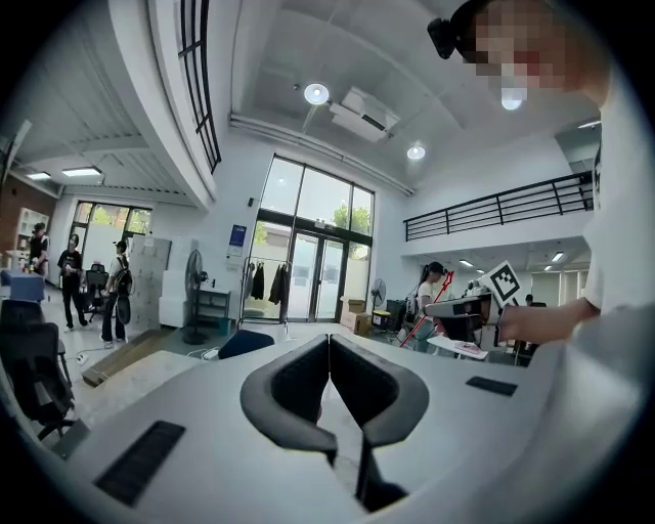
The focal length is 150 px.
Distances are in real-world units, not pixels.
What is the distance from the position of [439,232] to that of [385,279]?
2.82 meters

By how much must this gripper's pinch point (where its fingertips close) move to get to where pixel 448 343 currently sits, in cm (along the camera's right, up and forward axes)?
(144.3, -94.9, 138.4)

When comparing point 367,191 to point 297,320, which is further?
point 367,191

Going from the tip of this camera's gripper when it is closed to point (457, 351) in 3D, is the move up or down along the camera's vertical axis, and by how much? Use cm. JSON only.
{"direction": "down", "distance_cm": 91.4}

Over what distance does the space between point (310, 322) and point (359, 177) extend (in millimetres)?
5710

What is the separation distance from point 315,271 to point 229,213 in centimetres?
306.2

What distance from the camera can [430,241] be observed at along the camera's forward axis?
546.3 centimetres

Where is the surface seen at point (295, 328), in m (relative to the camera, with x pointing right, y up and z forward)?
(-0.997, -1.891, 4.150)

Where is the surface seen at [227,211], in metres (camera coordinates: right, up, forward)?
(-2.720, 1.343, 3.563)

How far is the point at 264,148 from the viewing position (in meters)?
4.10

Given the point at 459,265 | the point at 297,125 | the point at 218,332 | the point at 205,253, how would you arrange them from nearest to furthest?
the point at 218,332
the point at 205,253
the point at 297,125
the point at 459,265

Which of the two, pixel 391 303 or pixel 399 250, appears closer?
pixel 391 303

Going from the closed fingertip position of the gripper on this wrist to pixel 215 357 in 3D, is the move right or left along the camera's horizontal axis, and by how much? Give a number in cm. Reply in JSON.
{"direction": "left", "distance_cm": 183.7}

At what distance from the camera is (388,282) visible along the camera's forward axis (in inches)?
234.90

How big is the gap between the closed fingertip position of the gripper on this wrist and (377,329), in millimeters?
5269

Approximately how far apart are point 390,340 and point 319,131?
24.434 feet

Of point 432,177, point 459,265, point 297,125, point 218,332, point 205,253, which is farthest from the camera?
point 459,265

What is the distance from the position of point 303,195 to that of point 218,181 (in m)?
2.65

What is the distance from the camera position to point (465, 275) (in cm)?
642.7

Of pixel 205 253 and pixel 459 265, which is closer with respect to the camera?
pixel 205 253

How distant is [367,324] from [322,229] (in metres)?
3.44

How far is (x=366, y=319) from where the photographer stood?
15.138ft

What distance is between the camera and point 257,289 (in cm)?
347.0

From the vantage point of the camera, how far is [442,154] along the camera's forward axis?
4893 mm

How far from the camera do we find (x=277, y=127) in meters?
3.72

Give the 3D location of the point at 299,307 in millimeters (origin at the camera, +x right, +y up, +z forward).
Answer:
(-972, -1442, 4700)

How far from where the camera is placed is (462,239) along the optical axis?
438.7 centimetres
